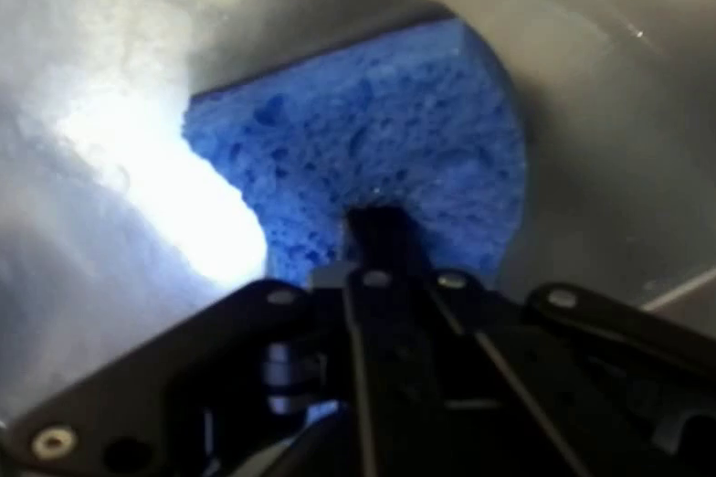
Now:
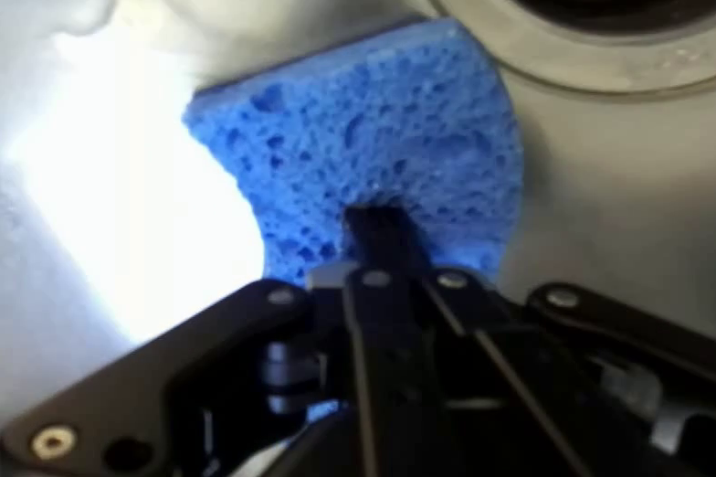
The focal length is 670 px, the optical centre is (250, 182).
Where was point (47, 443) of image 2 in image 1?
on the gripper
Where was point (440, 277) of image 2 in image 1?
on the gripper
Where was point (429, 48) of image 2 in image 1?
moved
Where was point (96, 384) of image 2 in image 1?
on the gripper
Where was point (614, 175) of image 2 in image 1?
out of view
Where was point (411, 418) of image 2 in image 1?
on the gripper
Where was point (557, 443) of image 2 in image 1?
on the gripper
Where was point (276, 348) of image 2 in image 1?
on the gripper
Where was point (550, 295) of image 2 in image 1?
on the gripper
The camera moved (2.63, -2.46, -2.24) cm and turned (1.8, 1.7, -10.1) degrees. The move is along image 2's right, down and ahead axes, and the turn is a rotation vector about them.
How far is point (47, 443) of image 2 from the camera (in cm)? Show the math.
Match in image 1: it moves with the camera, so can't triangulate
Estimated depth ≈ 8.5 cm
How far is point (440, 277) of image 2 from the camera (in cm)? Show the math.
Match in image 1: it moves with the camera, so can't triangulate
Estimated depth ≈ 12.9 cm
